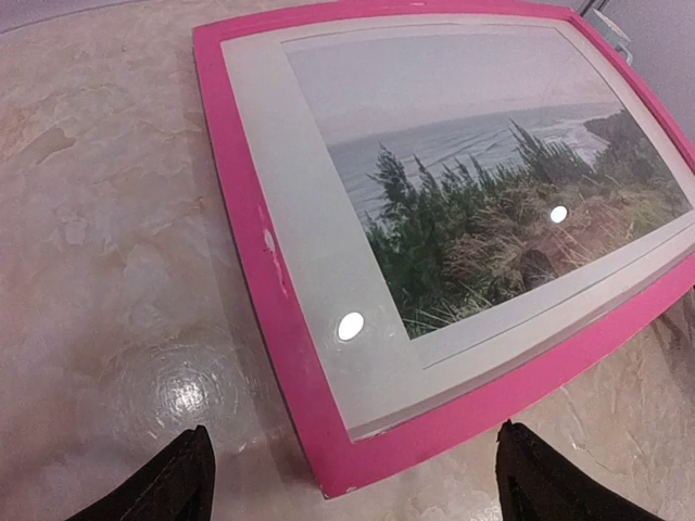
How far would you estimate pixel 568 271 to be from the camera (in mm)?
216

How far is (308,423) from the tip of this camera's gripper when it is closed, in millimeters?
66

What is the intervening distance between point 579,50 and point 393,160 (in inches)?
11.59

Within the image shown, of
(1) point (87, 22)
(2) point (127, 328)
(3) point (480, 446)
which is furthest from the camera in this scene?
(1) point (87, 22)

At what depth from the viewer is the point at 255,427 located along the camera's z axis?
16.5cm

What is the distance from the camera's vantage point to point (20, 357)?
139mm

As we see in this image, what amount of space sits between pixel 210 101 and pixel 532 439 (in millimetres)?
243

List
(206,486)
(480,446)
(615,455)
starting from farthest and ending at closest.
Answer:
1. (615,455)
2. (480,446)
3. (206,486)

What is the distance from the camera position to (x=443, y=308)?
198mm

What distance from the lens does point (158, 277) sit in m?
0.182

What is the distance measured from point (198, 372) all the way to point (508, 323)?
16.4cm

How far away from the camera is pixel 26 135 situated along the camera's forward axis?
18.9cm

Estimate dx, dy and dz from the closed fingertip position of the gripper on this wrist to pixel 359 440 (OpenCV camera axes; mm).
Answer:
(4, 28, 63)

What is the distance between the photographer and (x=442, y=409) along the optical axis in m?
0.168

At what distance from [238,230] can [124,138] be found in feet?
0.376

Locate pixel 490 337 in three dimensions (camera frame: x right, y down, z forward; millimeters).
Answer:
(76, 41, 194)

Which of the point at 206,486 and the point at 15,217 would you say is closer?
the point at 206,486

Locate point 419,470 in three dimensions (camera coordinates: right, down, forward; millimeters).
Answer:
(37, 108, 176)

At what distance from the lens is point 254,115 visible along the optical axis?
23.2 centimetres

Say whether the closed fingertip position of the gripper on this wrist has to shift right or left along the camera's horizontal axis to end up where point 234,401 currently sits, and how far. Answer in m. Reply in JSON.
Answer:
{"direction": "left", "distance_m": 0.055}

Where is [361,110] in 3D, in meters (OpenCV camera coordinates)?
(0.008, -0.102, 0.245)

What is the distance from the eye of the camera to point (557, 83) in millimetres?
292

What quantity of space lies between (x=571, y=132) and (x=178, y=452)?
33.1 centimetres

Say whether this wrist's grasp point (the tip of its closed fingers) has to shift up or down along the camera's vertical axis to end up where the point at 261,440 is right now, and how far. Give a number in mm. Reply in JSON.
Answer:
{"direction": "down", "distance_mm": 33}

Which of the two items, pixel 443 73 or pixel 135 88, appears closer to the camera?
pixel 135 88

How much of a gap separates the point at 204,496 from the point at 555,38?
0.466 meters
